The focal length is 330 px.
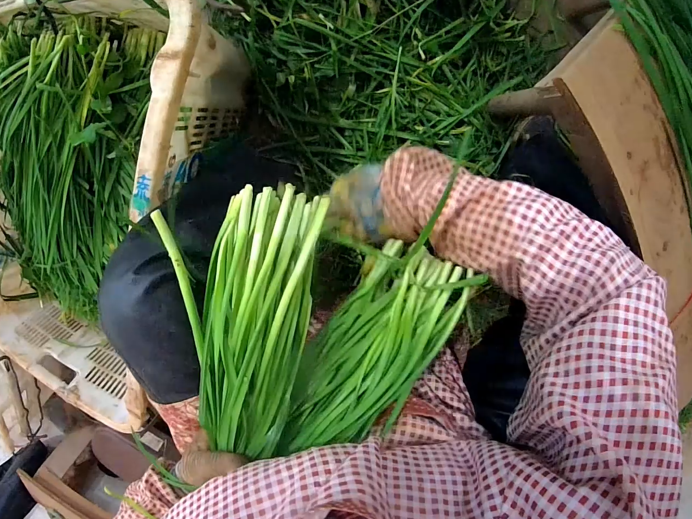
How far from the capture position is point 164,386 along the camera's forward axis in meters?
0.243

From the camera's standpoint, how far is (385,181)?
0.940 feet

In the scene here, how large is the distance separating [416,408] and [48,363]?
1146 millimetres

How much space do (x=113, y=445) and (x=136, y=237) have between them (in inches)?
27.34

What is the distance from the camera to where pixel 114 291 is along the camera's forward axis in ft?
0.693

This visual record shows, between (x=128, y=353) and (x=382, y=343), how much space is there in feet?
0.696

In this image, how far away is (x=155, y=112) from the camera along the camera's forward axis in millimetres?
247

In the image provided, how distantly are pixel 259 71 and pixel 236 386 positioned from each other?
20.08 inches

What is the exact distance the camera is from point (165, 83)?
0.779 feet

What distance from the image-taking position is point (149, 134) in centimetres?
25.5

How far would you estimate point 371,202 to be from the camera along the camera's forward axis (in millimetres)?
308

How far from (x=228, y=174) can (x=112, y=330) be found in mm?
282

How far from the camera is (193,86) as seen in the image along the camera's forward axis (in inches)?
12.48

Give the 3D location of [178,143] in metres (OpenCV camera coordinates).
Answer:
(-0.187, -0.137, 0.331)

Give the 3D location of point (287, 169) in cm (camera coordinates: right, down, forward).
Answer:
(-9.2, -14.7, 52.6)

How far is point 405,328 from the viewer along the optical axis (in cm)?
26.7

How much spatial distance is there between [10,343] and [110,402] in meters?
0.305

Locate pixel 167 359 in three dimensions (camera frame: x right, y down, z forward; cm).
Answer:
(-14.2, 8.1, 23.3)
